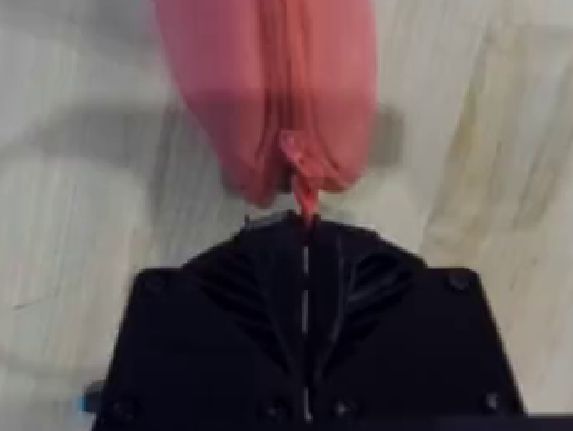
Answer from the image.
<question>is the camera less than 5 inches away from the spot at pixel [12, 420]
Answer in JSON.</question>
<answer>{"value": false}</answer>
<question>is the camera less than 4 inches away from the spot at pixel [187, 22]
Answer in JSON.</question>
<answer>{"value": false}</answer>
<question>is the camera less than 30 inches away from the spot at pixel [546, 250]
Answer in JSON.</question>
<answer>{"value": true}</answer>
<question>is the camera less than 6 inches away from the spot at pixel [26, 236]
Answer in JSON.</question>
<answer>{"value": false}</answer>
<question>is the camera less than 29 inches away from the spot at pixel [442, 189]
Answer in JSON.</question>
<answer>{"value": true}</answer>
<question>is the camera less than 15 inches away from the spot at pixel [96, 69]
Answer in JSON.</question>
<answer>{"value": true}</answer>
